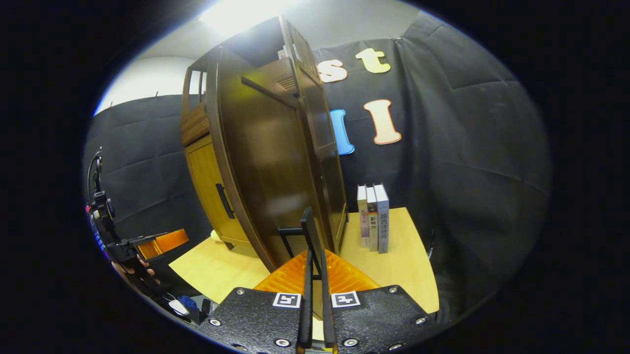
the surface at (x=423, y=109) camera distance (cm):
62.3
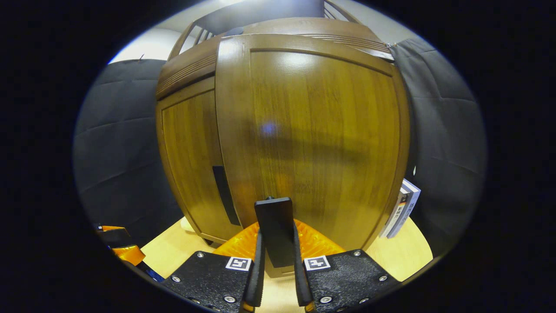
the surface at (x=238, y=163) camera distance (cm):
14.6
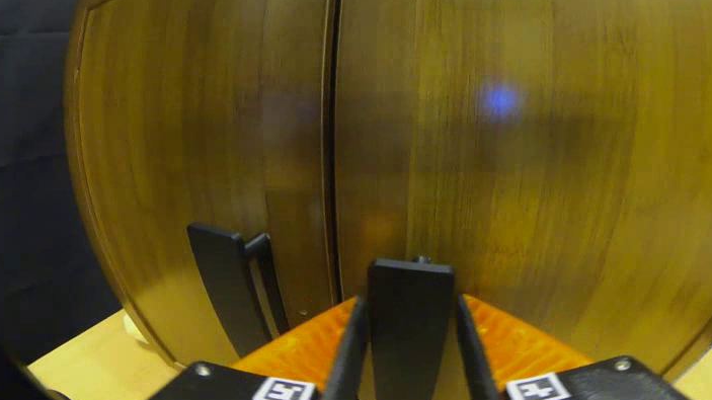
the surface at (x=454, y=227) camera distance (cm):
13.2
